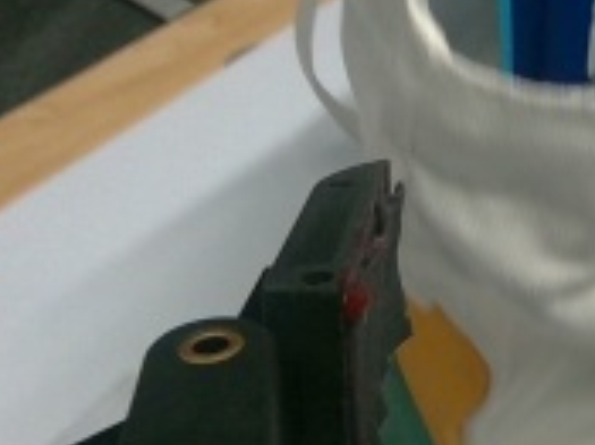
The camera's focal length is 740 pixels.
[request] Compute the depth of the surface at (331, 300) in camera coordinates. In millimeters, please. A rough figure will do.
[reply] 76 mm.
[request] I'm trying to figure out how much farther back the surface at (185, 225) is than the surface at (229, 419). Any idea (millimeters)? A rough figure will do.
[reply] 306 mm.
[request] Report the depth value at the surface at (338, 334). In millimeters, please. A rough figure will do.
[reply] 77 mm.
[request] I'm trying to figure out if the surface at (62, 348) or the surface at (52, 5) is closer to the camera. Which?
[reply] The surface at (62, 348).
[request] I want to know how far the surface at (229, 419) is from the surface at (185, 225). In millimeters, please. A rough figure will do.
[reply] 310 mm.
[request] Tell me how far into the scene the surface at (117, 242) sits, measured from the camera. In millimeters, please. A rough figure will do.
[reply] 370 mm.
